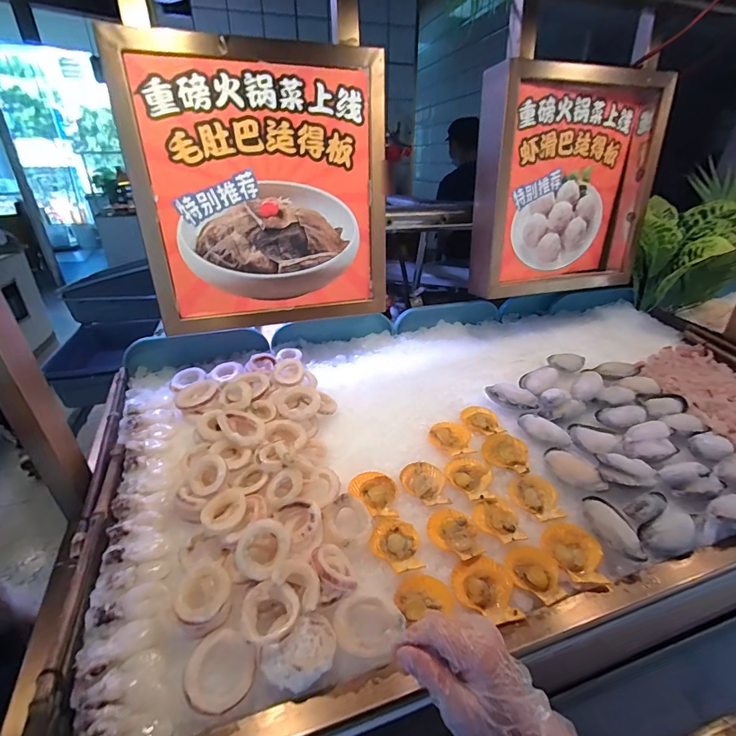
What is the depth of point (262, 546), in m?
0.413
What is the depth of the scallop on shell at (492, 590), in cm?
43.5
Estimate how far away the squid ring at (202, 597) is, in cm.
39.4
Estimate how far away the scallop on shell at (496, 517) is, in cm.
50.1
